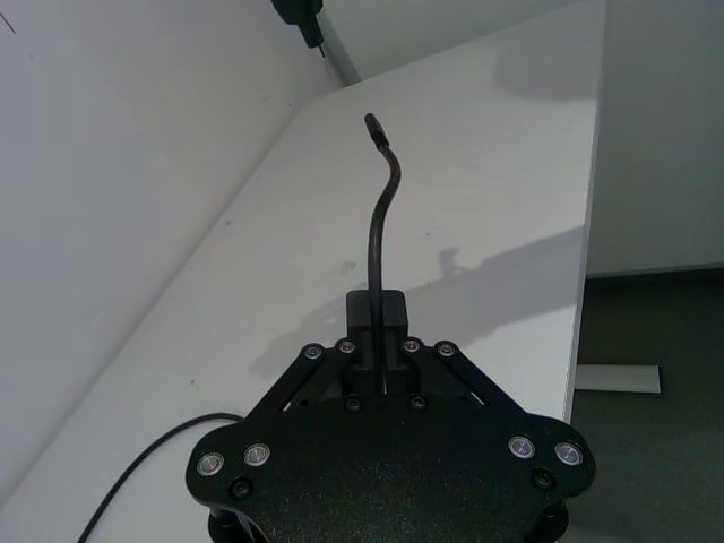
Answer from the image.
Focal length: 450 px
> Could you tell me how far apart the surface at [611, 311] and the surface at [482, 295] really are?
0.954 m
> Depth estimate for the surface at [654, 350], please.
0.999 m
> Where along the depth axis is the surface at [31, 88], counting from the camera?
0.487 m
> Tell me the distance between the surface at [654, 350] and the surface at [359, 367].
1.089 m
> Which one is more in the foreground, the surface at [611, 311] or the surface at [482, 295]?
the surface at [482, 295]
> What's the z-distance of the surface at [53, 421] from the camera?
0.497 m
